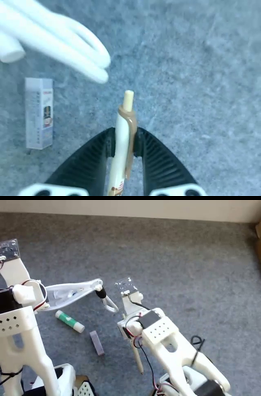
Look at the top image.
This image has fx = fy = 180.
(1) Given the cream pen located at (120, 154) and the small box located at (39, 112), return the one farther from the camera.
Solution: small box
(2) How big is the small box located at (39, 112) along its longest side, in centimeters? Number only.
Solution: 6.0
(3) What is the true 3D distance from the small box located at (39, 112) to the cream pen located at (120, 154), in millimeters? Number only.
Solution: 80
